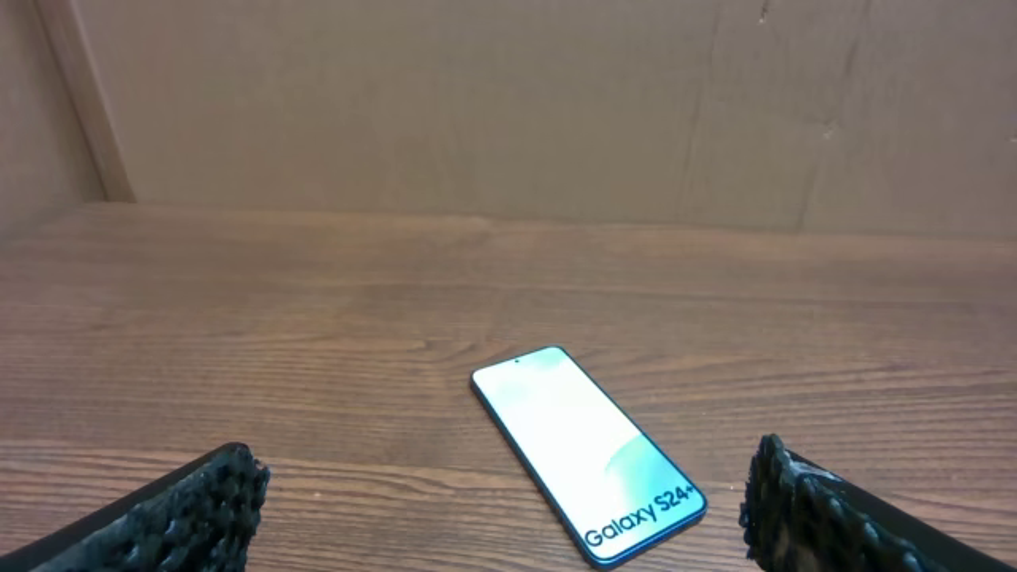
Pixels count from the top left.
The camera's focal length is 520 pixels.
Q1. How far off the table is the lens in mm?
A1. 247

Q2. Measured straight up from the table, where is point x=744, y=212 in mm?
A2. 18

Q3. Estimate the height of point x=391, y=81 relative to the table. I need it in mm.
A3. 150

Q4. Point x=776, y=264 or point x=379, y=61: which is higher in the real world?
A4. point x=379, y=61

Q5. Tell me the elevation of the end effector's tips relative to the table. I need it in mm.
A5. 169

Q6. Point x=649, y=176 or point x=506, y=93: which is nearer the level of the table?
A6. point x=649, y=176

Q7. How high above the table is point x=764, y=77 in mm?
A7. 167

